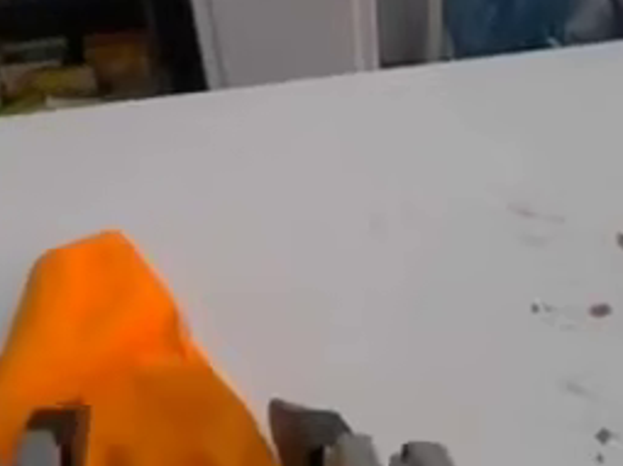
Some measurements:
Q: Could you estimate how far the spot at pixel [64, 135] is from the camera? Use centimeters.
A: 36.8
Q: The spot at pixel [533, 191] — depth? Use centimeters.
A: 30.3
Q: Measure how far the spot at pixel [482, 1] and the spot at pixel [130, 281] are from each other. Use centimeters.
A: 129.7
